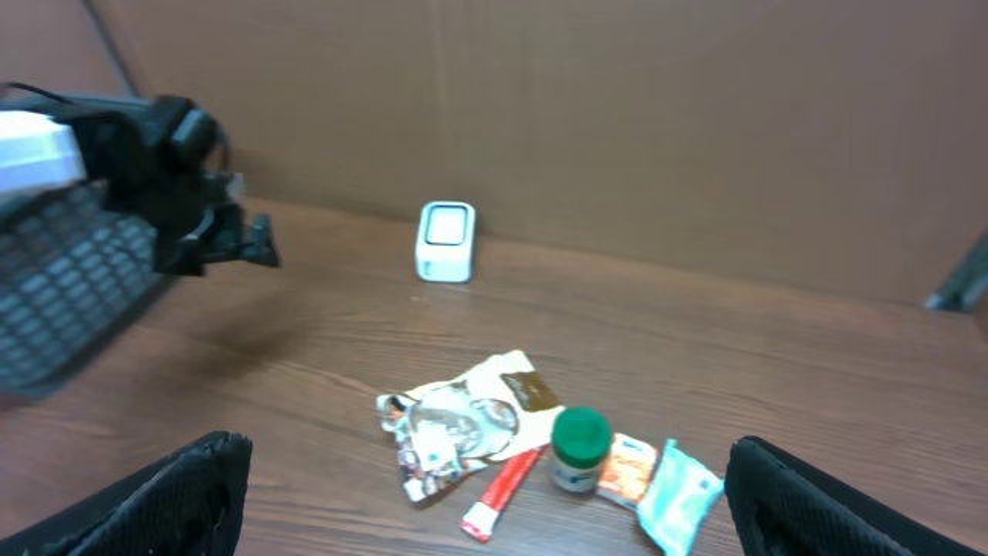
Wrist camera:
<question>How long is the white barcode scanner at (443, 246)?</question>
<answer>14.2 centimeters</answer>
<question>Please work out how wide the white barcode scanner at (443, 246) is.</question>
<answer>9.5 centimeters</answer>
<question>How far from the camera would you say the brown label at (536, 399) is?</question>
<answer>67.1 centimeters</answer>
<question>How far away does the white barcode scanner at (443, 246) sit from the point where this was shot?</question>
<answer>84.3 centimeters</answer>
